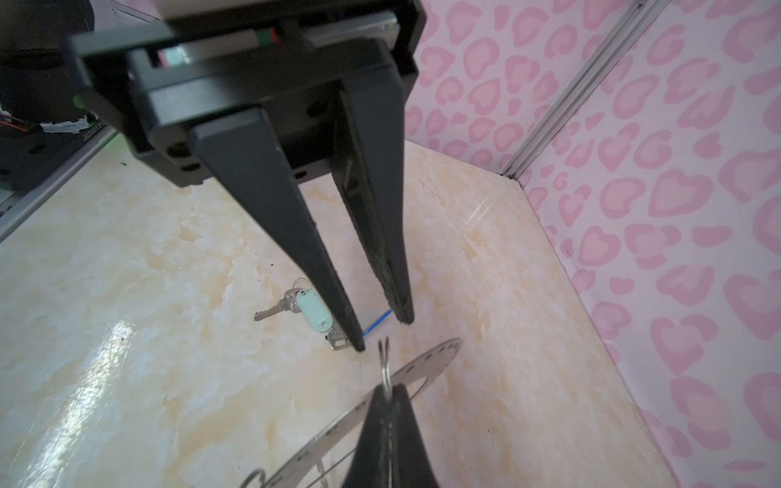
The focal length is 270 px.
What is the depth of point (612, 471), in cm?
30.8
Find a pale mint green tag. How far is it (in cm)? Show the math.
Position in the image: (315, 312)
Endpoints: (301, 291), (328, 330)
Size in pixels = sqrt((328 - 301)^2 + (330 - 291)^2) = 47 px
True size ≈ 4.8 cm
Distance = focal length * true size / size in pixels = 270 * 4.8 / 47 = 27.6 cm
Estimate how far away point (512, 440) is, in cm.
28.6
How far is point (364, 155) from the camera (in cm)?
8.4
